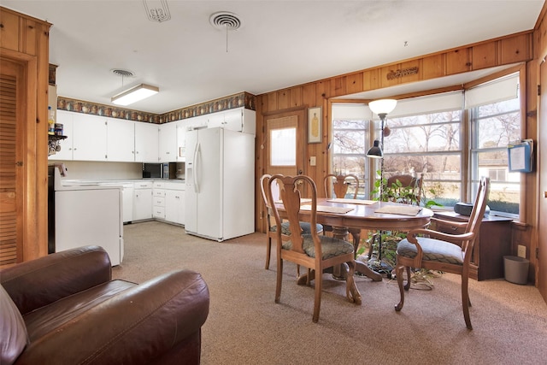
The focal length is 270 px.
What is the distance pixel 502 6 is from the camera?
2.17m

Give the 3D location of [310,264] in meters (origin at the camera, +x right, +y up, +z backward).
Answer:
(0.27, -0.60, -1.96)

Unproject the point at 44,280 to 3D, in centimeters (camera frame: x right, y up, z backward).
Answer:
(-107, -46, -125)

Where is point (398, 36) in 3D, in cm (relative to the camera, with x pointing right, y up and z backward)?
(124, 145, -264)

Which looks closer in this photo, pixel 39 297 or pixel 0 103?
pixel 39 297

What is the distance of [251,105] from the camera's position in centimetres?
460

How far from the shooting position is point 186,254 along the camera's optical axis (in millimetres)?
3416

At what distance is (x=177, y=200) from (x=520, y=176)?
196 inches

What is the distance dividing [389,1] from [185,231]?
4102mm

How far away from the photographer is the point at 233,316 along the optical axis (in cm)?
196

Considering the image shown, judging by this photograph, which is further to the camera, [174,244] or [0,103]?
[174,244]

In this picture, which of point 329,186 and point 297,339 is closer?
point 297,339

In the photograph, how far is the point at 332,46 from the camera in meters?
2.86

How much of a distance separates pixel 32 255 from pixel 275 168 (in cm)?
314

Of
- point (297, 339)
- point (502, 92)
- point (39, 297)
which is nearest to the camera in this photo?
point (39, 297)

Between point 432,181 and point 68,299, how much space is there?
3944 mm

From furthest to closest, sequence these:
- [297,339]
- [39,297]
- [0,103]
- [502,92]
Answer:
1. [502,92]
2. [0,103]
3. [297,339]
4. [39,297]

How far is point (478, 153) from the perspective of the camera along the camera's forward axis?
325 centimetres

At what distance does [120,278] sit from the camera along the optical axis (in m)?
2.65

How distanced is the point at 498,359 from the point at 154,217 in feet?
18.6

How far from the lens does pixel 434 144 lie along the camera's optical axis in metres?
3.59

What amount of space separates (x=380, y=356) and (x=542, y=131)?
2356 millimetres

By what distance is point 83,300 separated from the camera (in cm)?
124
